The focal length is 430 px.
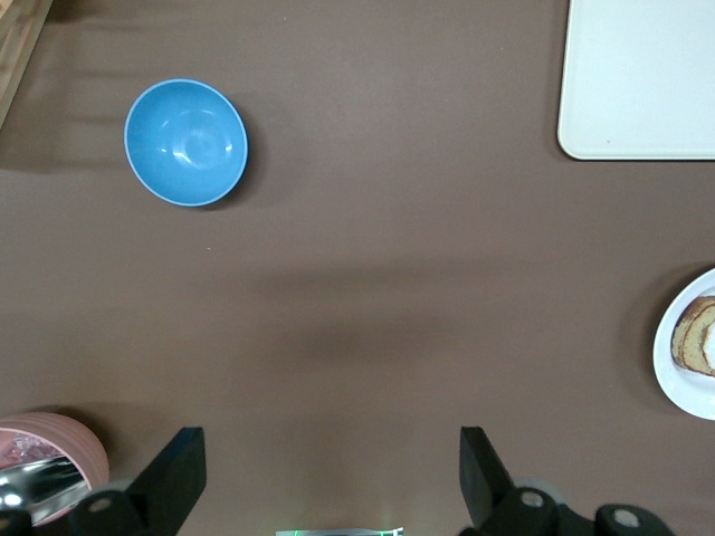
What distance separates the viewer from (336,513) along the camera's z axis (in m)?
0.64

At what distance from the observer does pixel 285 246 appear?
21.64 inches

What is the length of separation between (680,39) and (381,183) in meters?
0.38

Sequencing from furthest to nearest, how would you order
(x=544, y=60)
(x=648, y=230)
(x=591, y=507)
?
(x=591, y=507)
(x=648, y=230)
(x=544, y=60)

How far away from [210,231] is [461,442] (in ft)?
1.55

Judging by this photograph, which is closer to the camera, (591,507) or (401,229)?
(401,229)

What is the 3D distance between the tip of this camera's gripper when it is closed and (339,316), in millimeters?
407

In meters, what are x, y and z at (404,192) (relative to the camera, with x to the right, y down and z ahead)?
(0.054, -0.099, 0.535)

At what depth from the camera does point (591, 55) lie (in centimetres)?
49.9

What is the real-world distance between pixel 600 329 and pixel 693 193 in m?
0.20

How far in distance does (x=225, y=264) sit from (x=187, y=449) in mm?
441

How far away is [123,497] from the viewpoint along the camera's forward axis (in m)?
0.11

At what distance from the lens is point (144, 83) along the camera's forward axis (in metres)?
0.51

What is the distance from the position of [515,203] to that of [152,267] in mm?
468

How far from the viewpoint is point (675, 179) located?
1.745ft

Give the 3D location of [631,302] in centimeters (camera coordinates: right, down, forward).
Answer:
(35.8, 3.9, 56.7)

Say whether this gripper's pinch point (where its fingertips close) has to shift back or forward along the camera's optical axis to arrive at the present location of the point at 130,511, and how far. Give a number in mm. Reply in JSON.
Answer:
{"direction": "back", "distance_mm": 63}

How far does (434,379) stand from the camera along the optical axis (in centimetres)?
59.0

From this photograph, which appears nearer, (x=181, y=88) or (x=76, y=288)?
(x=181, y=88)

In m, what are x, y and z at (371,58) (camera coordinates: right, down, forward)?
(0.012, -0.250, 0.501)

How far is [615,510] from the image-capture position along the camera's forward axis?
98mm

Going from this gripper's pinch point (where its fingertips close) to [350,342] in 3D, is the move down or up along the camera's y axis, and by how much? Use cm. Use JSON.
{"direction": "down", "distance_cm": 3.0}

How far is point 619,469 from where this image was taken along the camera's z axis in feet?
2.04

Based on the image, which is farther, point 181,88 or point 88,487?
point 88,487

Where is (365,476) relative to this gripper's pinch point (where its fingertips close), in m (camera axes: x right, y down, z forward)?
(0.017, 0.233, 0.460)

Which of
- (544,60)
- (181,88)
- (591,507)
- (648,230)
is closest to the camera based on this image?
(181,88)

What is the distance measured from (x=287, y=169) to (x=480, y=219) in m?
0.25
